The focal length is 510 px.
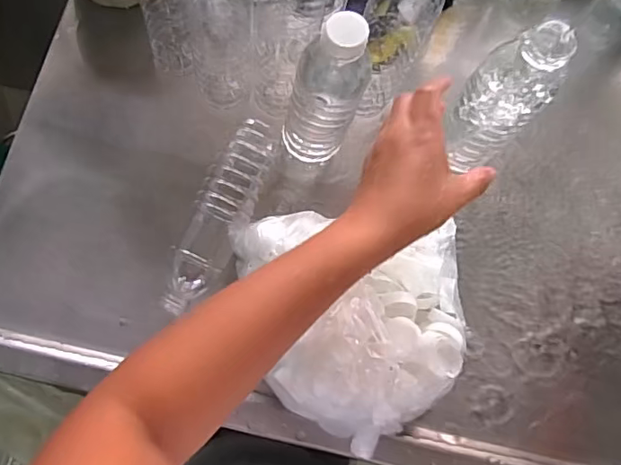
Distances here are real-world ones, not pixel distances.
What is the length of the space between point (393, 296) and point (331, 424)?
0.12 metres

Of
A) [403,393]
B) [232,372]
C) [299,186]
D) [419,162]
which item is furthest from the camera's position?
[299,186]

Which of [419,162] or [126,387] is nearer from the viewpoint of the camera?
[126,387]

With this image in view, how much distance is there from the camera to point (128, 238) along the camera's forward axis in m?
0.52

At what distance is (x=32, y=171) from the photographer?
0.52m

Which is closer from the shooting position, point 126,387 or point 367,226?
point 126,387

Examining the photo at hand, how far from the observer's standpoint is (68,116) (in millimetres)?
534

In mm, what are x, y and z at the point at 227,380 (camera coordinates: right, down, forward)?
(-57, 98, 343)

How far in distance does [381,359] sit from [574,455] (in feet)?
0.74

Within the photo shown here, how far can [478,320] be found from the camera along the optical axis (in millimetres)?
545

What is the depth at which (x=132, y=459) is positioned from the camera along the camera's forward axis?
277 mm

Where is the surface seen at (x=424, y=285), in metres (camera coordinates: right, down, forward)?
(0.097, 0.046, 0.490)

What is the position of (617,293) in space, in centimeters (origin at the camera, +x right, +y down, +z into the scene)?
(29.3, 5.8, 57.1)

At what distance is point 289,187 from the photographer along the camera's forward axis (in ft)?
1.82

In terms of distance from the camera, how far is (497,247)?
56.4 cm

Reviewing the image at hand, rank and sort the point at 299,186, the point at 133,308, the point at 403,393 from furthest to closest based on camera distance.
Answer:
the point at 299,186
the point at 133,308
the point at 403,393

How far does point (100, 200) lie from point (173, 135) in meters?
0.11

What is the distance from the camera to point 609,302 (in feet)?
1.86

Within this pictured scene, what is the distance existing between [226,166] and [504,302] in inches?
11.96

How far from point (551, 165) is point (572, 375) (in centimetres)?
21.3

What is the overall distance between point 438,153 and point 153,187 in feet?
0.98

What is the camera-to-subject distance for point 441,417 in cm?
50.9

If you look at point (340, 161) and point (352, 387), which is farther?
point (340, 161)
